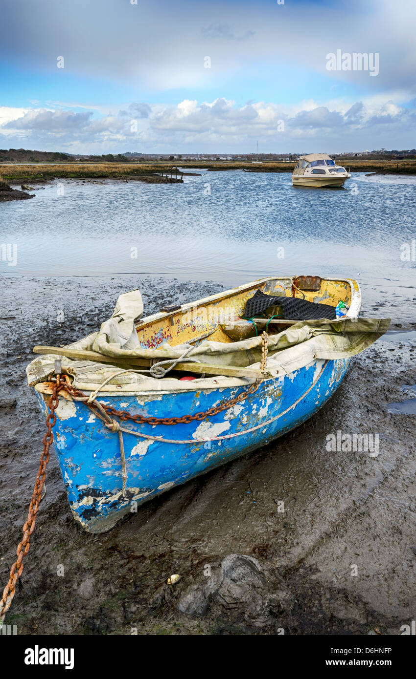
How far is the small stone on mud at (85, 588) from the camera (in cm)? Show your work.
Edge pixels: (87, 578), (87, 599)
True size ≈ 16.1 cm
Size in pixels = 599 - 578 = 21 px
Focal length ≈ 430 px
Distance from the camera = focal length × true size / size in pixels = 430 × 16.1 / 21 = 329.7 cm
